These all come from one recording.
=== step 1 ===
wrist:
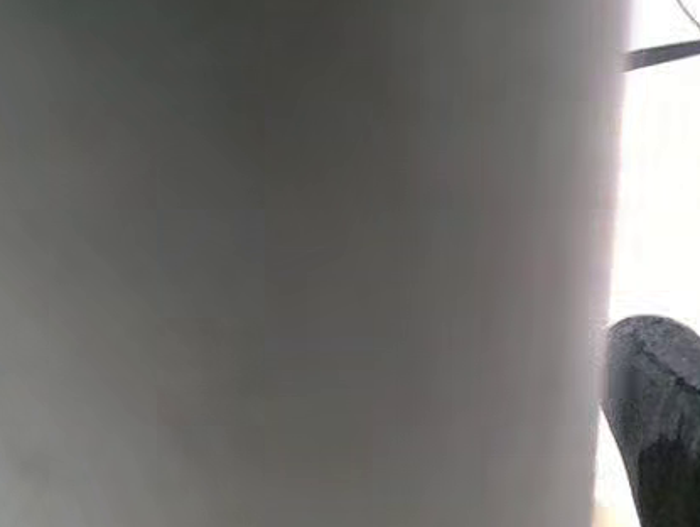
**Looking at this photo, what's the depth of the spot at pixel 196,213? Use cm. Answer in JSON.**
{"estimate_cm": 4.6}

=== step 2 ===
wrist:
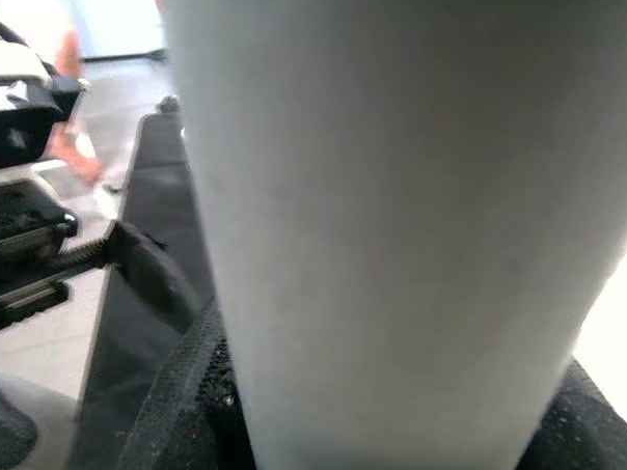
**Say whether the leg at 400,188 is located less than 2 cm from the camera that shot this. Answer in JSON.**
{"estimate": false}

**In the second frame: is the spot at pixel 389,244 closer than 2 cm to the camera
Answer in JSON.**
{"estimate": false}

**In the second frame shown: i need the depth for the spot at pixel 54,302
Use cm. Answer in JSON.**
{"estimate_cm": 19.0}

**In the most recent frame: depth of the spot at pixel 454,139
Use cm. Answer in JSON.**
{"estimate_cm": 4.0}

